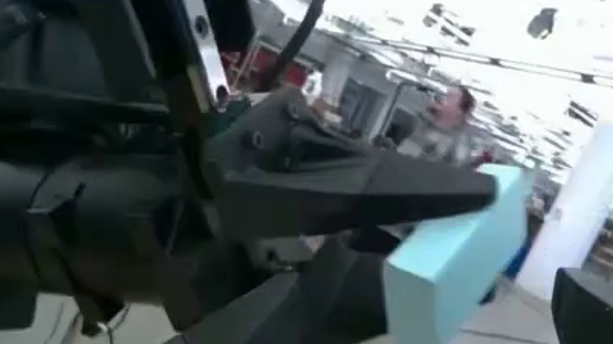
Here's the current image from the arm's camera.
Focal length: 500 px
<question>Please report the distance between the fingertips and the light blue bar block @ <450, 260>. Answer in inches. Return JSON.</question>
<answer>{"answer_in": 1.1}</answer>
